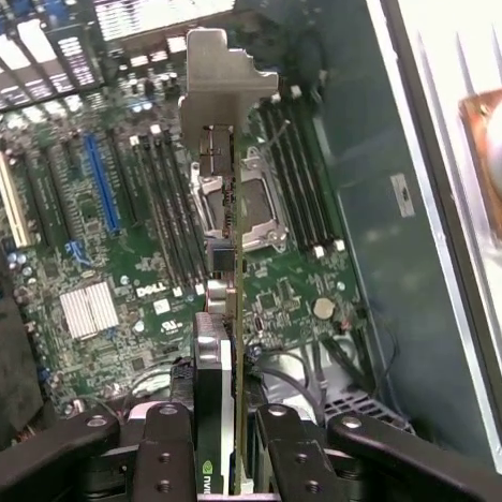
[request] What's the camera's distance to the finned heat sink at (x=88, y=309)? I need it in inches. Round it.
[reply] I'd say 15 in.
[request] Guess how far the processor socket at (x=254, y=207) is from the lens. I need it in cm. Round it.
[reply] It's about 40 cm away.
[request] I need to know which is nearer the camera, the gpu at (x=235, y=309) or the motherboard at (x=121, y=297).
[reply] The gpu, by the look of it.
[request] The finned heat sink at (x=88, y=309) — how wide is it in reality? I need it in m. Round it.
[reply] Around 0.04 m across.
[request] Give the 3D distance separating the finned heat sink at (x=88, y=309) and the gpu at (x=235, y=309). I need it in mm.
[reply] Estimated: 264 mm.
